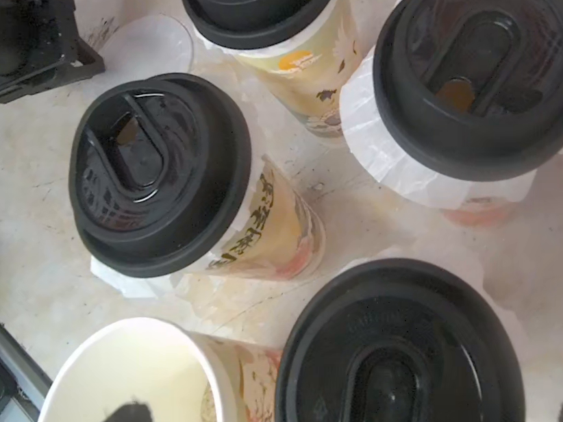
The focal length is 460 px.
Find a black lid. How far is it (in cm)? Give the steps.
Pixel: (161, 146)
Edges: (160, 75), (160, 275)
Apparent size = 275 − 75 = 200 px
Actual size ≈ 8.4 cm
Distance from the camera = focal length × actual size / apparent size = 460 × 8.4 / 200 = 19.3 cm
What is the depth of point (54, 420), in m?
0.194
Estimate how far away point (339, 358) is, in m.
0.162
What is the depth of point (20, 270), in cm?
42.6
